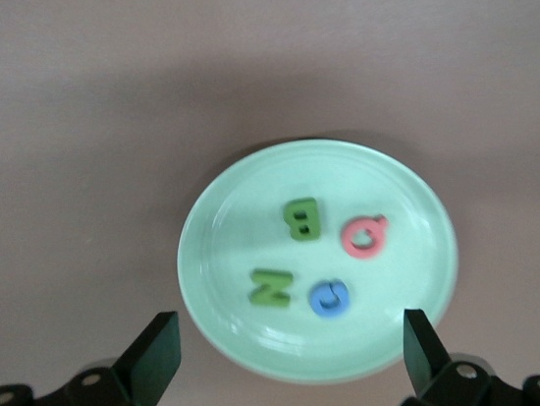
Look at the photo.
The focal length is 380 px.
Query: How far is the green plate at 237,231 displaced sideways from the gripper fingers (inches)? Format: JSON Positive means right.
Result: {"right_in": -1.8}
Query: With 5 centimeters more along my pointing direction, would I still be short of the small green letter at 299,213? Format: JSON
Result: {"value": true}
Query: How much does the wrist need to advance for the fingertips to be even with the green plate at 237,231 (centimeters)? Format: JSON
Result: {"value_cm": 12.0}
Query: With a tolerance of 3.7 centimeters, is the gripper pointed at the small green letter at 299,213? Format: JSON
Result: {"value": true}
